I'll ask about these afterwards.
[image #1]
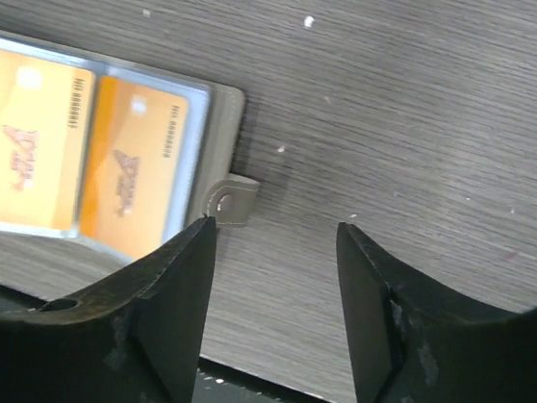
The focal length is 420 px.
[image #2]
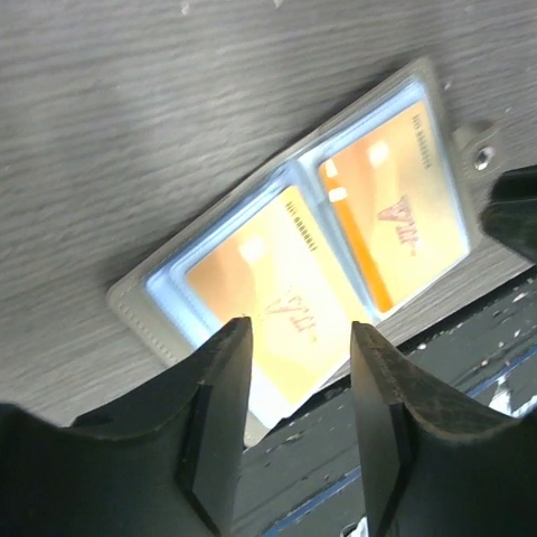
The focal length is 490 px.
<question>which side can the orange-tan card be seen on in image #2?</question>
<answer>right</answer>
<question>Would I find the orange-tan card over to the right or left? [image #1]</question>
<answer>left</answer>
